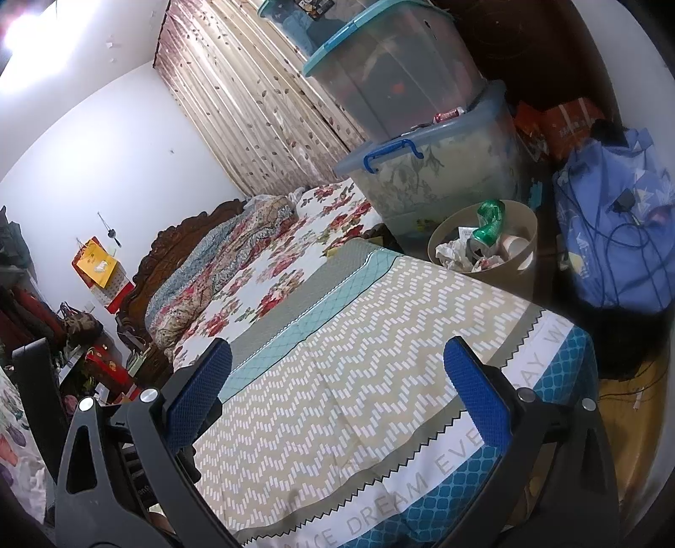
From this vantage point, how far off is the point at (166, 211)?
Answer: ~208 centimeters
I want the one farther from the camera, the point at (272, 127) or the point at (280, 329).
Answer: the point at (272, 127)
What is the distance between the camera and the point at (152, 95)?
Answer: ~177 centimeters
